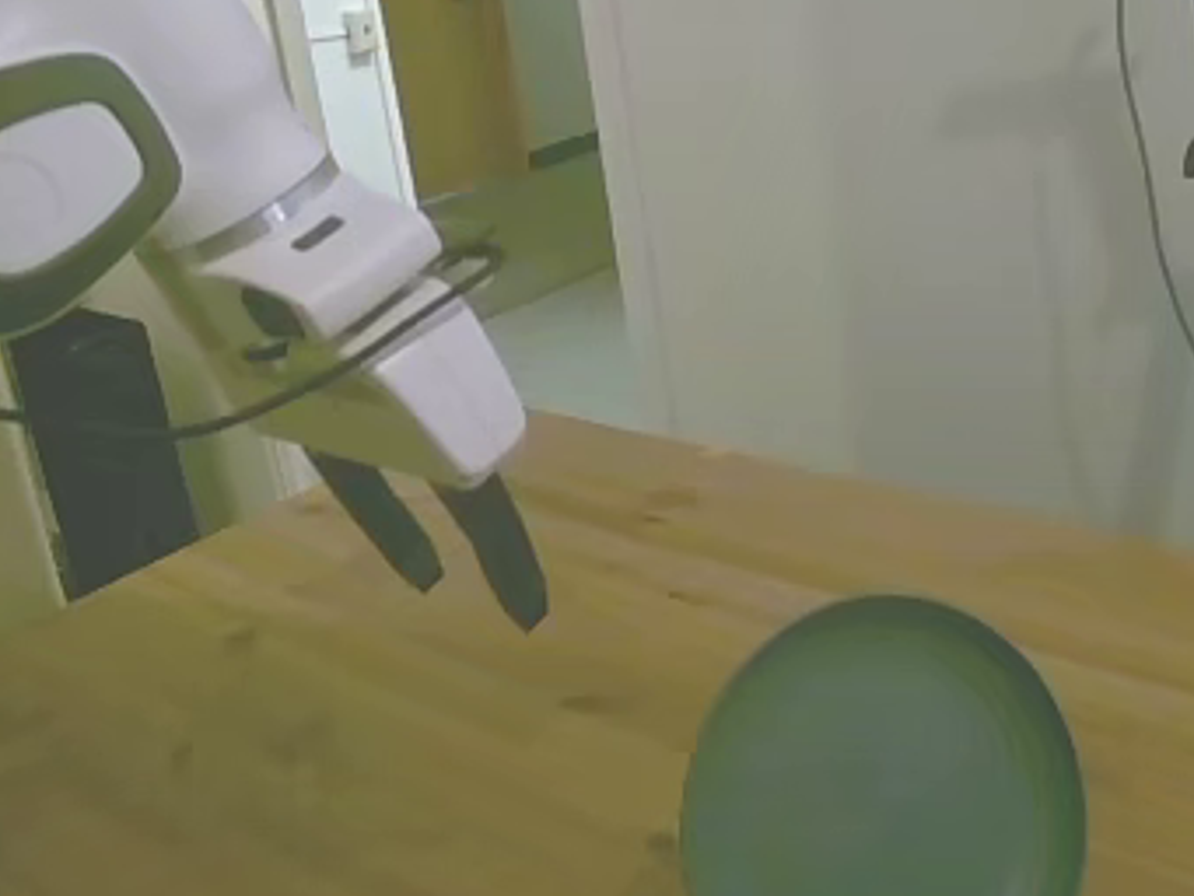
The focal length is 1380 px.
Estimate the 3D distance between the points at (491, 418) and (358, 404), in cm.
6.4
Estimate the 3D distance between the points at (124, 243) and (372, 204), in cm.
10.9
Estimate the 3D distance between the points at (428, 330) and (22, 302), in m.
0.143
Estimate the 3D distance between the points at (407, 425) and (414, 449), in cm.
1.5
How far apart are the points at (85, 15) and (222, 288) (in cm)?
11.5
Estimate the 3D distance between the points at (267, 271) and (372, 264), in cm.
4.4
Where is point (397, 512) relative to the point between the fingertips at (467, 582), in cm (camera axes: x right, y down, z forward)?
-3.8, -3.0, 1.8
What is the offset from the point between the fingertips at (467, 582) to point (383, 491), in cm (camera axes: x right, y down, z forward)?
-4.3, -4.2, 1.2
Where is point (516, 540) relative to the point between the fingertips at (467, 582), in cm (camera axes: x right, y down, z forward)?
3.0, -3.0, -4.6
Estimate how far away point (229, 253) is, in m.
0.543
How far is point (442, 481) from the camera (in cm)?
58.3
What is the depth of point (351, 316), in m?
0.522
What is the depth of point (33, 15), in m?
0.491
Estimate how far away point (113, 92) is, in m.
0.487
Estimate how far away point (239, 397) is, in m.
0.667
